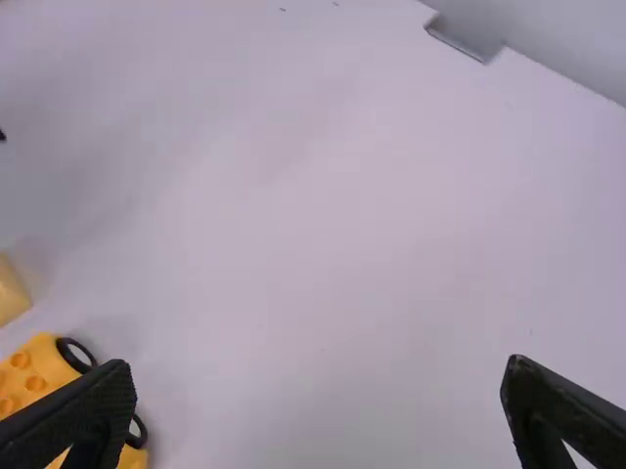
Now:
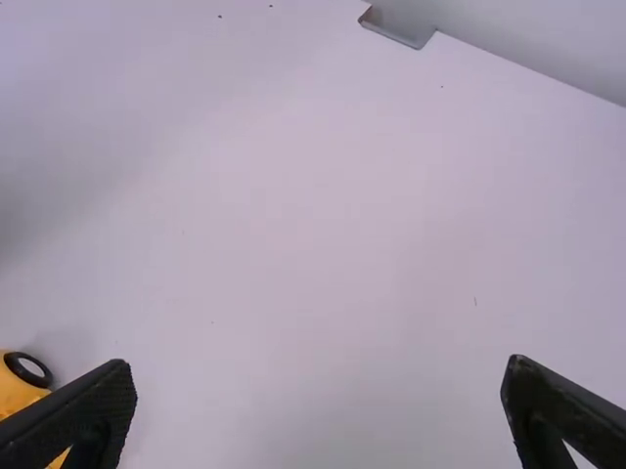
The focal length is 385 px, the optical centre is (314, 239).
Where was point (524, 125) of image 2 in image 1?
[591, 154]
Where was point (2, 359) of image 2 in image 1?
[54, 343]
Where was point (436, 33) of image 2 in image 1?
[505, 48]
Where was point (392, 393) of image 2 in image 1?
[438, 419]
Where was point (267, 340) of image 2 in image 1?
[313, 351]
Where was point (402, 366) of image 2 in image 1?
[450, 393]
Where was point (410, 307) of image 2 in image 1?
[461, 332]
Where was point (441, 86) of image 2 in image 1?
[506, 104]
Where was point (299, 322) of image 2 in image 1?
[347, 336]
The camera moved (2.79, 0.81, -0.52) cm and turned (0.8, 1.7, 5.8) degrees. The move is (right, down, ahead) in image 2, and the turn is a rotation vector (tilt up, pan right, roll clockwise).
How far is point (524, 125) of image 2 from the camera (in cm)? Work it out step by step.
Match in image 1: (591, 154)
Lens distortion: small
With the camera's turn undone = (591, 154) rotated by (-0.8, -1.7, -5.8) degrees = (564, 135)
Shift in x = 564 - 524 = 40 px
Pixels from centre = 564 - 314 = 250 px
Depth = (focal length * move right - pixels from centre * move ahead) / shift = (385 * 2.79 - 250 * (-0.52)) / 40 = (1074.15 - (-130)) / 40 = 1204.15 / 40 = 30.1 cm
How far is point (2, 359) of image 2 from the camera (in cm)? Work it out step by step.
Match in image 1: (54, 343)
Lens distortion: small
With the camera's turn undone = (54, 343) rotated by (-0.8, -1.7, -5.8) degrees = (48, 378)
Shift in x = 48 - 2 = 46 px
Pixels from centre = 48 - 314 = -266 px
Depth = (focal length * move right - pixels from centre * move ahead) / shift = (385 * 2.79 - (-266) * (-0.52)) / 46 = (1074.15 - 138.32) / 46 = 935.83 / 46 = 20.3 cm
